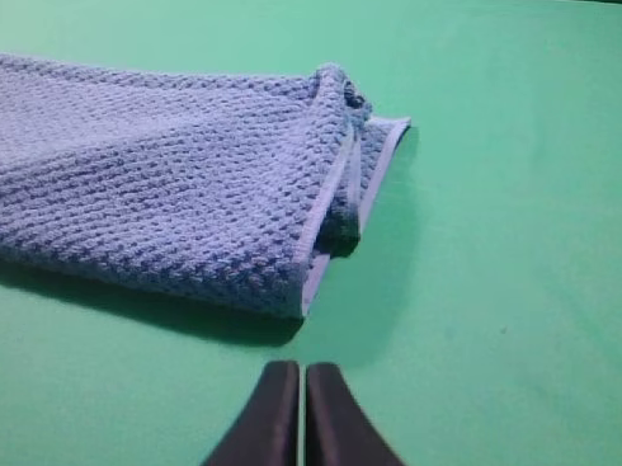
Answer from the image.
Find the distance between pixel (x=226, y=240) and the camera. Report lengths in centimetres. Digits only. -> 30.0
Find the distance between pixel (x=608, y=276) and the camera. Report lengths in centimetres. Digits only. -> 31.5
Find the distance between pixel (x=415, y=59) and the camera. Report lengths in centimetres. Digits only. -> 51.7
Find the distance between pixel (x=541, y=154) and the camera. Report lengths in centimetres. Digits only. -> 40.1
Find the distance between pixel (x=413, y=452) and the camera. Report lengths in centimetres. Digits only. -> 24.5
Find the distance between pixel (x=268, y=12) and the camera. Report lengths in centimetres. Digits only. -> 61.2
